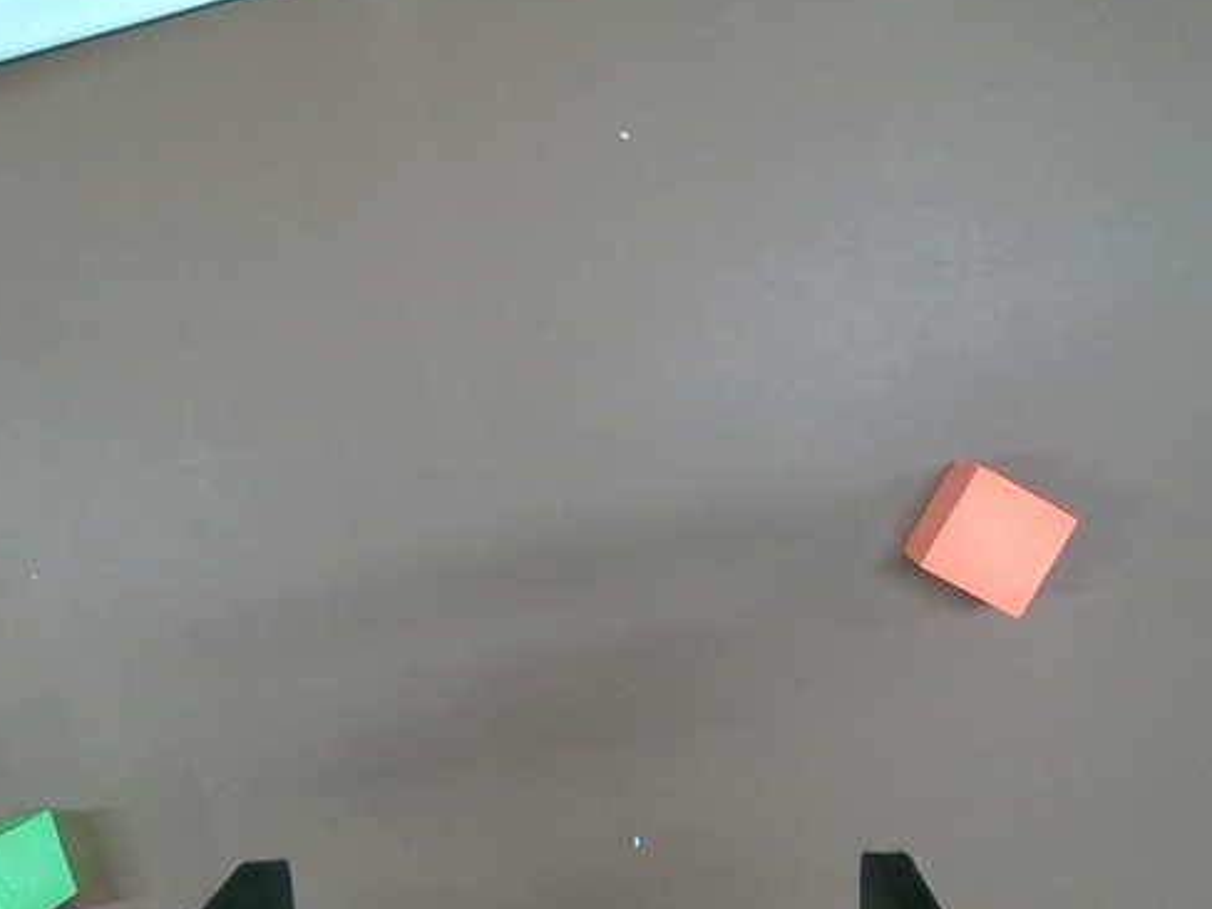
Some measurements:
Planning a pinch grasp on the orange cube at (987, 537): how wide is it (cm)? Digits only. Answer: 7.1
